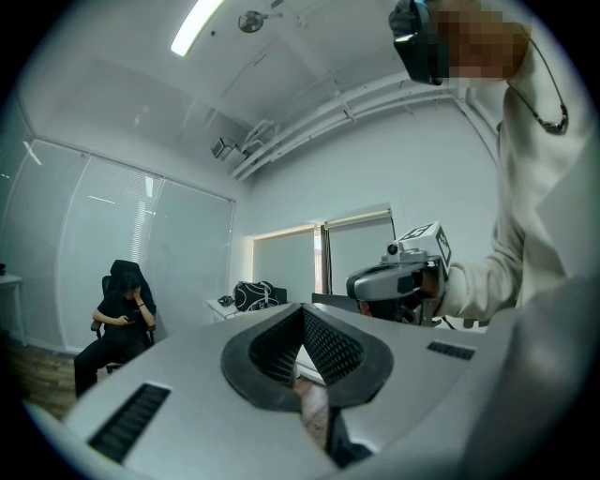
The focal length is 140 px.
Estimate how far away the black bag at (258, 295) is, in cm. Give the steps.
True size ~ 46.5 cm
Opposite edges: (233, 297), (275, 295)
Apparent size = sqrt((275 - 233)**2 + (297 - 295)**2) = 42 px
Distance = focal length * true size / apparent size = 140 * 46.5 / 42 = 155.0 cm
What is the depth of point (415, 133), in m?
0.97
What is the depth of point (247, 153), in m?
2.08
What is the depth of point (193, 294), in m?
1.55
